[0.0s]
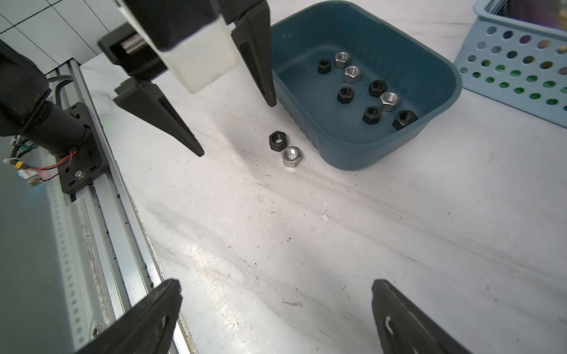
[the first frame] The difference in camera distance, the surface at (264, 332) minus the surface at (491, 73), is -1.9 inches.
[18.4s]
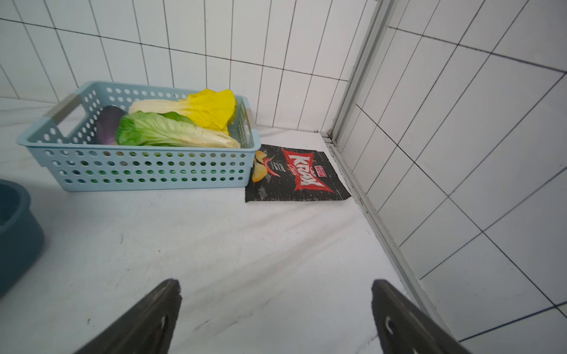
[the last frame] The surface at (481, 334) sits 10.1 inches from the camera.
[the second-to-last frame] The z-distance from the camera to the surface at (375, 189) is 9.2 inches.
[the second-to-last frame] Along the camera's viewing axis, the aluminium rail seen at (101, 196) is 11.7 inches out.
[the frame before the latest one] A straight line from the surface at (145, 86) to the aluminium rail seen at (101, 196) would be 9.3 inches long.
